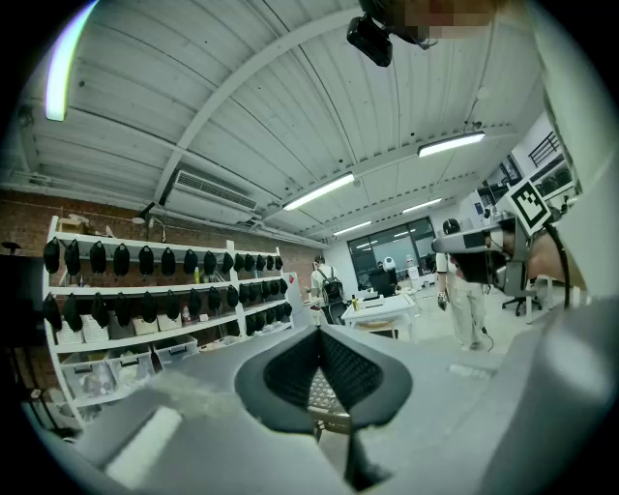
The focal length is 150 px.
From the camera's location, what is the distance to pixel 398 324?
134.0cm

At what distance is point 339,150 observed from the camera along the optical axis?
5.831ft

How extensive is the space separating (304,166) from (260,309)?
2209mm

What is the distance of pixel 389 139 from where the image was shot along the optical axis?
162.3 cm

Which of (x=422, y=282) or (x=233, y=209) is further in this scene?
(x=422, y=282)

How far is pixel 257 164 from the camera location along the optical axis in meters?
1.735

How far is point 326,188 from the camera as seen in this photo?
200.2 centimetres

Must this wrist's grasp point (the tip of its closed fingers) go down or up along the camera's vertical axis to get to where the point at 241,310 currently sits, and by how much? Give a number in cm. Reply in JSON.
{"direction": "down", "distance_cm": 69.2}

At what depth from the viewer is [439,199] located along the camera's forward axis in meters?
3.279

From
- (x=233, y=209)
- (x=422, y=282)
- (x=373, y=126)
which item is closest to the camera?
(x=373, y=126)

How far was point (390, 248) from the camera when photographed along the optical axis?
506.8cm

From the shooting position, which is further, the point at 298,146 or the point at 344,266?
the point at 344,266

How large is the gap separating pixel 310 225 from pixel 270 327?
10.182 feet

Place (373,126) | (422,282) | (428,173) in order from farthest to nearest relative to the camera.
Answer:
(422,282), (428,173), (373,126)

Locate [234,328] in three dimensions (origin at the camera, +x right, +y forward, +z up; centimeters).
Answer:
(-121.0, 191.4, -114.7)

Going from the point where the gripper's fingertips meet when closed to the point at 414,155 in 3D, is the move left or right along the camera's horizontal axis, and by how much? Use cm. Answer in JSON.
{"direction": "right", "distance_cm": 146.1}

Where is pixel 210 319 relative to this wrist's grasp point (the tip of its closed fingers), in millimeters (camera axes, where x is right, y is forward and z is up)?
(-1214, 1290, -722)

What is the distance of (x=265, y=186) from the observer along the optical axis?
7.246 ft

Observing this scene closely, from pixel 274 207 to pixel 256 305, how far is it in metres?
1.879

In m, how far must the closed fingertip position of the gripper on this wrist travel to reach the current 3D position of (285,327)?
2.565

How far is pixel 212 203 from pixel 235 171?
0.554 meters

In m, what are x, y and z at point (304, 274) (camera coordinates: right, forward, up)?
(-0.313, 4.506, -0.663)

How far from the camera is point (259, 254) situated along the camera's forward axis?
2222 mm

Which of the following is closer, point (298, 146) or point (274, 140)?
point (274, 140)

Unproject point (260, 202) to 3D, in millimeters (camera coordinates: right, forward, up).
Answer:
(-1034, 2640, 976)

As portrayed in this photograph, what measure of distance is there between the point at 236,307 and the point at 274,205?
1.556 m

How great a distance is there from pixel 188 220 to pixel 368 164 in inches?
116.60
